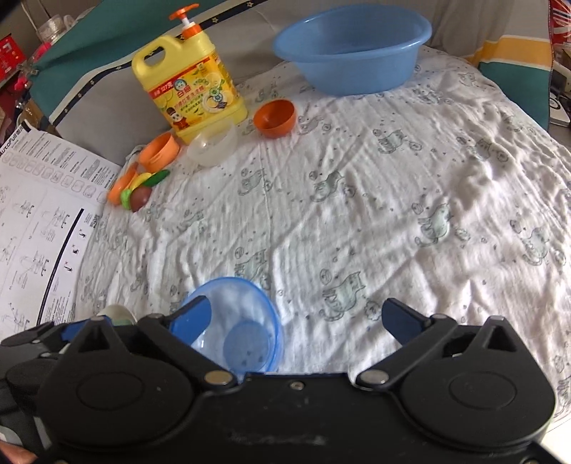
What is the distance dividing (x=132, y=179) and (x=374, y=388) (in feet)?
1.87

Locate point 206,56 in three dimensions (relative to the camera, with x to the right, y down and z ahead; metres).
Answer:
(-0.148, -0.297, 0.348)

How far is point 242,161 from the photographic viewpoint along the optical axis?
1.249 feet

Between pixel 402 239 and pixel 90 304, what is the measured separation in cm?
48.6

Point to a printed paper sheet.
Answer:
(36,221)

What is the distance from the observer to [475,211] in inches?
8.13

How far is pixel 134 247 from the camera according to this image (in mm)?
371

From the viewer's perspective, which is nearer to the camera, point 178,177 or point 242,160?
point 242,160

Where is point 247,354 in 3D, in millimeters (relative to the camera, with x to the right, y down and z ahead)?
(-44, 107, 220)

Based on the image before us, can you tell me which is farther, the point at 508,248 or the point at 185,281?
the point at 185,281

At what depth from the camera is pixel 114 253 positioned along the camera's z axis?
0.40 meters

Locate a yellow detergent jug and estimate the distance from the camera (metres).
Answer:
(189, 86), 0.380 metres

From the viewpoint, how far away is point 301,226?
0.911 ft

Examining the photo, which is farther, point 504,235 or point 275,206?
point 275,206

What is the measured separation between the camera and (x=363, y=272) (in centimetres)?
22.5

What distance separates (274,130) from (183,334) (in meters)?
0.32

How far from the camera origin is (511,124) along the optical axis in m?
0.24

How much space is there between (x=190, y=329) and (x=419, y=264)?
0.18m

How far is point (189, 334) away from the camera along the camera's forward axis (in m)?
0.10

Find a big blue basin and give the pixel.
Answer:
[352,50]
